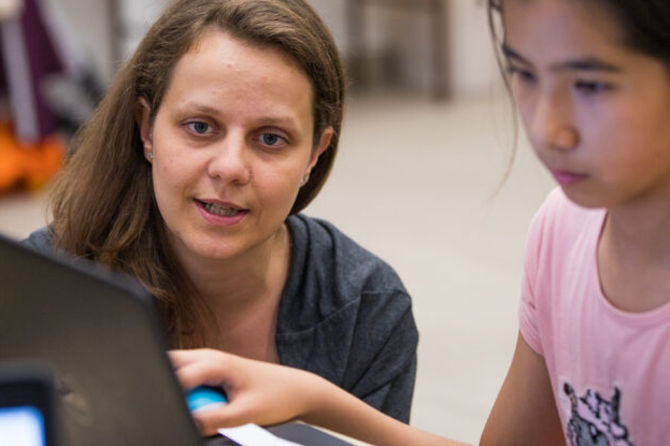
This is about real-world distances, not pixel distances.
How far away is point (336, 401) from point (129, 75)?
17.3 inches

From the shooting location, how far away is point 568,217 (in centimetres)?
115

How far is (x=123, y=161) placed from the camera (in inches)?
53.3

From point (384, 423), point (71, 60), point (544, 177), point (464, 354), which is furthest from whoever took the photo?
point (71, 60)

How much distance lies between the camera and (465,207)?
3730 mm

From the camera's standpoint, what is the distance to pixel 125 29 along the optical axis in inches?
190

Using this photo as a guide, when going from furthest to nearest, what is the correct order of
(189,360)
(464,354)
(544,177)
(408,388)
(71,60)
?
(71,60)
(544,177)
(464,354)
(408,388)
(189,360)

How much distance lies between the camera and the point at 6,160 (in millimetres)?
3900

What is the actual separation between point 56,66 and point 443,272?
1352mm

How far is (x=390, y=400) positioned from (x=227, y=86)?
1.16 ft

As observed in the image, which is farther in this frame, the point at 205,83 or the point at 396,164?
the point at 396,164

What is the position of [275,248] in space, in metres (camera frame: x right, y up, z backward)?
(-0.06, -0.03, -1.40)

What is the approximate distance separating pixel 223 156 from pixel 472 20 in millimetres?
3895

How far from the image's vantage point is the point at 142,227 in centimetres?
134

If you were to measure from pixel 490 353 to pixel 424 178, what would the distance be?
130cm

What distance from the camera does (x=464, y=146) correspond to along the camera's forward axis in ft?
14.2

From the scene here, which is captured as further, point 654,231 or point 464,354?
point 464,354

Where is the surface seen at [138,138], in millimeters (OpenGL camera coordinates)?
(-198, 85, -1370)

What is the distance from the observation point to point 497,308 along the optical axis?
3017 mm

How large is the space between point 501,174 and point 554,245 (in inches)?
110

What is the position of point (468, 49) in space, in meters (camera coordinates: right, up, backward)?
(0.49, 0.64, -5.03)

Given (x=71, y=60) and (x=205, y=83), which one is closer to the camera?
(x=205, y=83)

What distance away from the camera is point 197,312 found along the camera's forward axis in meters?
1.37
